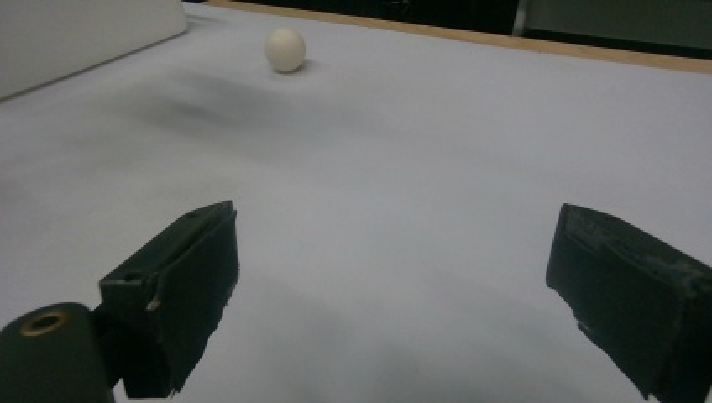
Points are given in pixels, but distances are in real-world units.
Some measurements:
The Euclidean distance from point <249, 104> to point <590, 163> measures 26.3 centimeters.
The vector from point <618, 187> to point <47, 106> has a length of 45.9 centimeters.
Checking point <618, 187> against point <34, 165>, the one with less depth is point <618, 187>.
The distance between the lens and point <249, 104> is 31.5 centimeters.
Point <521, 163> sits 23.7 centimeters from the camera.
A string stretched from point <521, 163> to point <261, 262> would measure 17.3 centimeters.
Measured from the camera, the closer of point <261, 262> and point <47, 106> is point <261, 262>.
